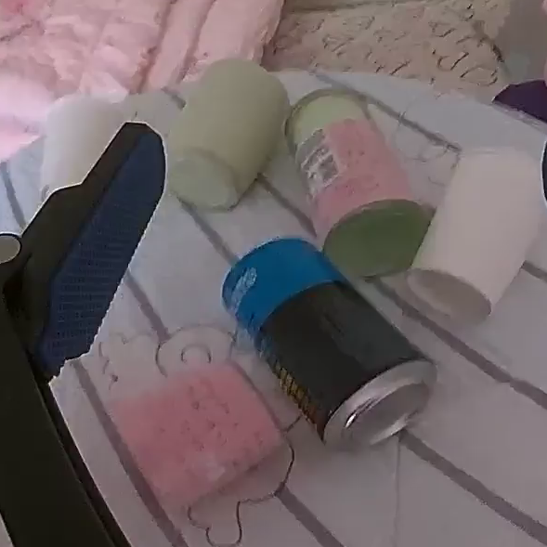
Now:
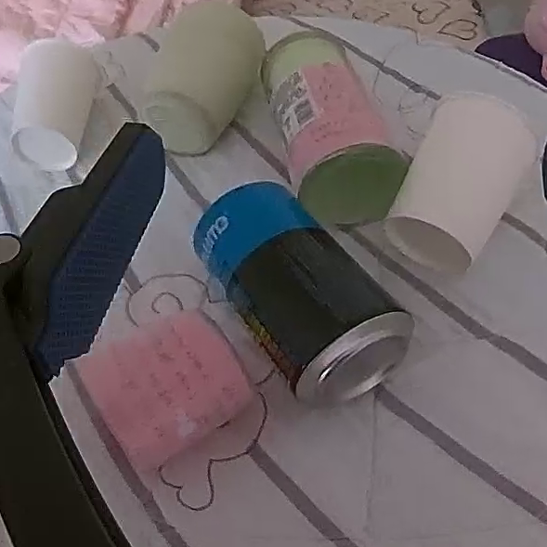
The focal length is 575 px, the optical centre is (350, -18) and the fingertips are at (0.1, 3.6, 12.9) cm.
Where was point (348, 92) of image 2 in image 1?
[371, 147]
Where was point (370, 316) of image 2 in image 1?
[394, 364]
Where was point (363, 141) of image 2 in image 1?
[386, 197]
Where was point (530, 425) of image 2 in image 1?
out of view
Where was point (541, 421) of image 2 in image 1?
out of view
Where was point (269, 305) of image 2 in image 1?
[296, 355]
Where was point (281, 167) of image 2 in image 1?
[307, 221]
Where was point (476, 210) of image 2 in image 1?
[497, 260]
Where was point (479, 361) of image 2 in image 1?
[500, 405]
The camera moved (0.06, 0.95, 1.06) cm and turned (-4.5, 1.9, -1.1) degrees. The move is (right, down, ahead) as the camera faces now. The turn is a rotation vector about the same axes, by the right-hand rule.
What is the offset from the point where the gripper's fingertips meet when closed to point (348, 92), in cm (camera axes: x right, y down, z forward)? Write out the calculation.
Match in image 1: (371, 147)
Lens distortion: small
Without the rotation = (371, 147) rotated by (4.5, -1.9, 1.1) degrees = (349, 99)
Shift in y = 99 - 92 = 7 px, too small to triangulate
Depth by eye ≈ 34.9 cm
Right of the camera = (x - centre x) · depth / focal length = (348 - 350) · 34.9 / 575 = -0.1 cm
Down from the camera = (y - centre y) · depth / focal length = (92 - (-18)) · 34.9 / 575 = 6.7 cm
From the fingertips = (right, down, depth) - fingertips = (-0.1, 6.7, 34.9) - (0.1, 3.6, 12.9) = (-0.2, 3.1, 22.0) cm
Is that point where the fingertips would close? no
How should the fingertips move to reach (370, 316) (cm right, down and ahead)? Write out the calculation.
Match in image 1: (394, 364)
Lens distortion: too large to triangulate
Depth by eye ≈ 21.0 cm
Right of the camera ≈ 0.8 cm
Down from the camera ≈ 13.9 cm
From the fingertips = (right, down, depth) - fingertips = (0.8, 13.9, 21.0) - (0.1, 3.6, 12.9) = (0.7, 10.3, 8.1) cm
Is that point where the fingertips would close? no
